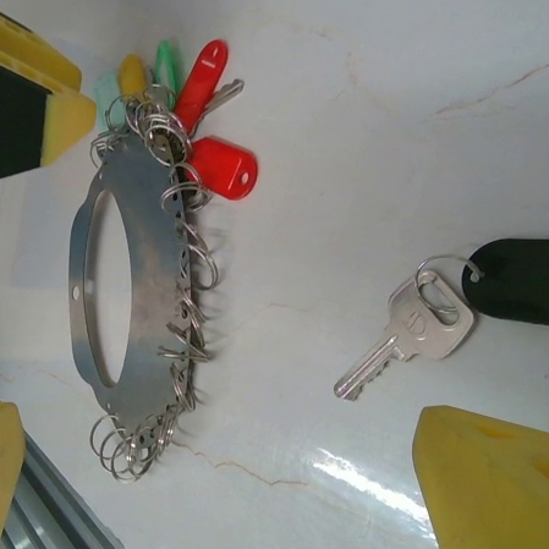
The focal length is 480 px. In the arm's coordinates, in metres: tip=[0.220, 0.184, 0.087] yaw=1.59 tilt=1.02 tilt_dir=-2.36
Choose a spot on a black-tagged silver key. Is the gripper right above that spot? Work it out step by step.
Black-tagged silver key: pixel (413, 334)
Spot straight below the gripper: (408, 401)
Offset right in the image ≈ 0.003 m
Offset up in the image ≈ 0.020 m
Image right, in the arm's axes = (cos(yaw), sin(yaw)) = (cos(1.59), sin(1.59)) = (-0.019, 1.000)
Image up, in the arm's axes = (-sin(yaw), cos(yaw)) = (-1.000, -0.019)
Move = offset right × image right + offset up × image up = 0.003 × (-0.019, 1.000) + 0.020 × (-1.000, -0.019) = (-0.020, 0.003) m
Goal = tip + move = (0.220, 0.184) + (-0.020, 0.003) = (0.200, 0.187) m
Distance to move = √((-0.020)² + 0.003²) = 0.02022 m
Lined up (within 0.02 m)? 0.02022 ≥ 0.02, so no
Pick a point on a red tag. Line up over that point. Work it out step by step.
Red tag: pixel (226, 166)
Spot straight below the gripper: (408, 401)
Offset right in the image ≈ -0.073 m
Offset up in the image ≈ 0.094 m
Image right, in the arm's axes = (cos(yaw), sin(yaw)) = (cos(1.59), sin(1.59)) = (-0.019, 1.000)
Image up, in the arm's axes = (-sin(yaw), cos(yaw)) = (-1.000, -0.019)
Move = offset right × image right + offset up × image up = -0.073 × (-0.019, 1.000) + 0.094 × (-1.000, -0.019) = (-0.093, -0.075) m
Goal = tip + move = (0.220, 0.184) + (-0.093, -0.075) = (0.127, 0.109) m
Distance to move = √((-0.093)² + (-0.075)²) = 0.119 m
Lined up to begin with (within 0.02 m)? 0.119 ≥ 0.02, so no
